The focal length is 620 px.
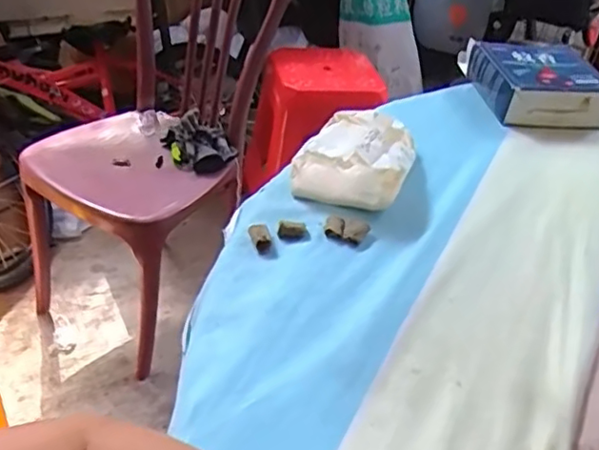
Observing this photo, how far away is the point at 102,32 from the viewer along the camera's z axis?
7.447 feet

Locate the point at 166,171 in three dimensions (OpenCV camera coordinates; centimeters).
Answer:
(-30.3, -12.2, 142.0)

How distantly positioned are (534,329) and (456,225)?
0.444 feet

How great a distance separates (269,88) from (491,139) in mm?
1115

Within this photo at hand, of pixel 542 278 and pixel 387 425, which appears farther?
pixel 542 278

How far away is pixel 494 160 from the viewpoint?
0.679 m

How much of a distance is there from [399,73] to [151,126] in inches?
47.25

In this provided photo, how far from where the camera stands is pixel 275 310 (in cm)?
47.2

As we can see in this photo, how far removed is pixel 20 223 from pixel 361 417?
174.2cm

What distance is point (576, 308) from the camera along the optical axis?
49.6cm

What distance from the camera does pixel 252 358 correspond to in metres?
0.429

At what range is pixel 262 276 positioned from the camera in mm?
504

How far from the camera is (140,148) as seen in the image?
1451 mm

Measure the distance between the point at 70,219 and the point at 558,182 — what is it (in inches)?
61.77

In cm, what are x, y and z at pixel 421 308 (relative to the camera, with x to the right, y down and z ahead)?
(9.6, 6.6, 48.3)

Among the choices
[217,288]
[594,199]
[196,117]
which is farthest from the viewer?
[196,117]

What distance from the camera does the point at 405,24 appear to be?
7.554 ft

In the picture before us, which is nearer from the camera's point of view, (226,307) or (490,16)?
(226,307)

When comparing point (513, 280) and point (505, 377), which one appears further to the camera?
point (513, 280)

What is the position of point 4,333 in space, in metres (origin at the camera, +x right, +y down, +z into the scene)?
(-0.744, 0.273, 1.577)

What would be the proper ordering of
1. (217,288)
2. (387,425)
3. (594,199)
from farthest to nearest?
(594,199), (217,288), (387,425)

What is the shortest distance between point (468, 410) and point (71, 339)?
4.369 feet

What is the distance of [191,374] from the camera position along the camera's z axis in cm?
42.3
